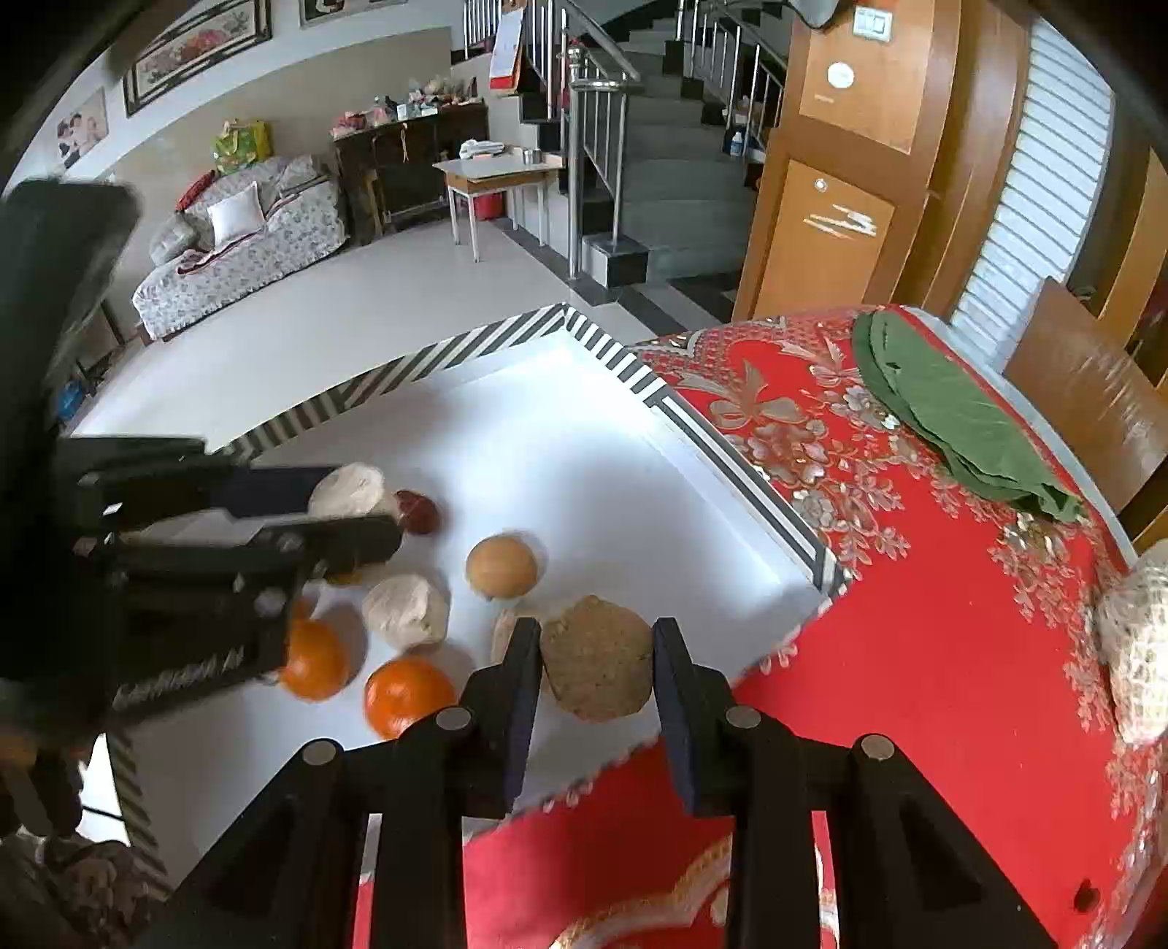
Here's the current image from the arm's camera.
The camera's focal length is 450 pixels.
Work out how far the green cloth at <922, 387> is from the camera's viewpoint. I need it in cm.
I'd say 26.9 cm.

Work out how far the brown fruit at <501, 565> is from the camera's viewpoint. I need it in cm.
I'd say 17.1 cm.

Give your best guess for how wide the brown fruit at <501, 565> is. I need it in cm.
I'd estimate 2.8 cm.

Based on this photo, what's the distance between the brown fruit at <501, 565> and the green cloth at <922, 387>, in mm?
Somewhere around 333 mm.

